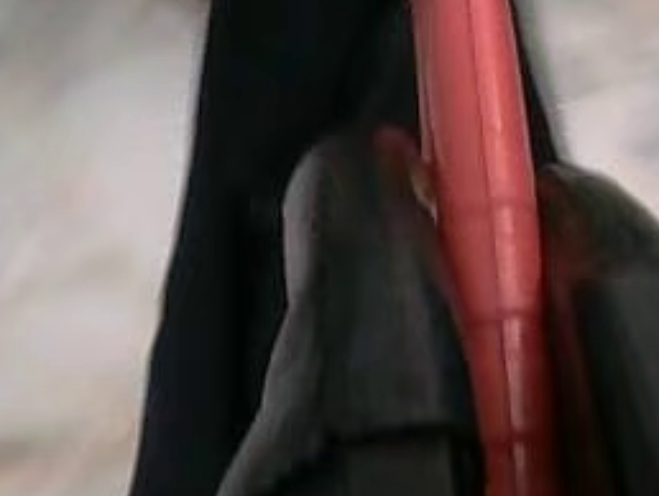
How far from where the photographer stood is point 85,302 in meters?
0.932

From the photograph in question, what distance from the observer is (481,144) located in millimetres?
85

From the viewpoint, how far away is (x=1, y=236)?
0.978 m

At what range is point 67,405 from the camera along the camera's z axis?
2.882ft

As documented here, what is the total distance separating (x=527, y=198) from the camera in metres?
0.083

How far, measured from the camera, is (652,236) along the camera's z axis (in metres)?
0.078

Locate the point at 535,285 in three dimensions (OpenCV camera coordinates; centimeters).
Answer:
(1.6, 0.3, 7.7)

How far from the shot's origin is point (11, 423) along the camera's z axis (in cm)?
87.3

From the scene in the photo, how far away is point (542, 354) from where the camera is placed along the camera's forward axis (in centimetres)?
7.4

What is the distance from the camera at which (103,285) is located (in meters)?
0.940
